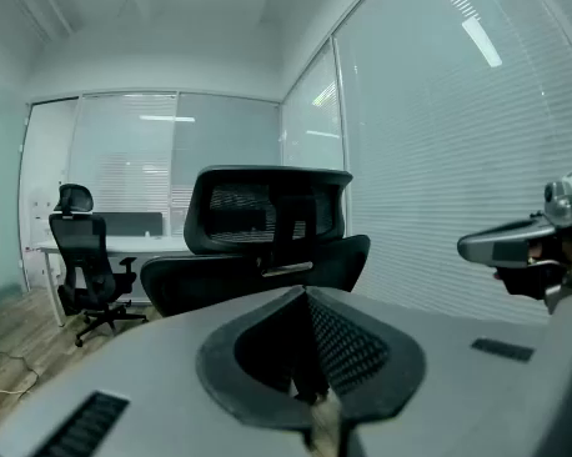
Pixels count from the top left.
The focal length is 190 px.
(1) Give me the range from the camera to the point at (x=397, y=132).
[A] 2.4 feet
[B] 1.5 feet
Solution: [A] 2.4 feet
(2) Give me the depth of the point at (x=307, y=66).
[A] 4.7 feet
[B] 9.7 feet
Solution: [A] 4.7 feet
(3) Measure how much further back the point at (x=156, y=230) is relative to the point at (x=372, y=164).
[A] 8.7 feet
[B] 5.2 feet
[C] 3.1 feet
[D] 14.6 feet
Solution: [C] 3.1 feet
